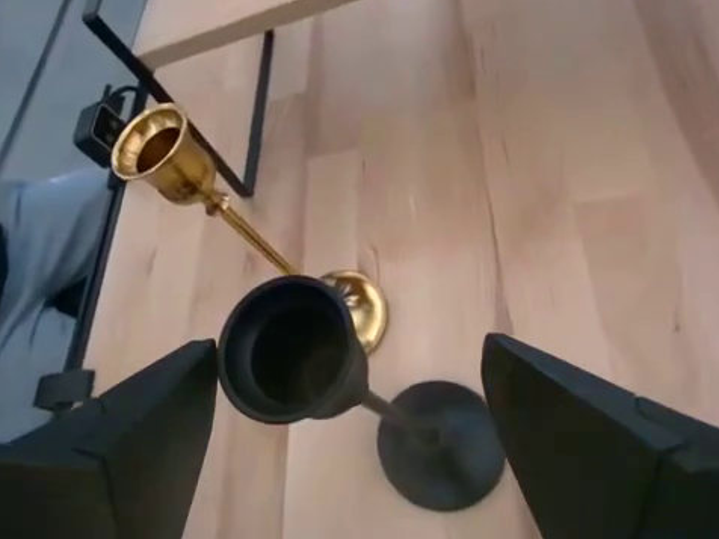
Q: Tell me the distance from the viewpoint to the spot at pixel x=450, y=444. In centimeters, please.
A: approx. 27.9 cm
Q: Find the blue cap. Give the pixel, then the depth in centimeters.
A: I don't see any blue cap in this image.
Q: When you look at this picture and think about how far things are from the camera, which would you say is nearer, the spot at pixel x=450, y=50 or the brass holder seen at x=165, y=151?
A: the brass holder seen at x=165, y=151
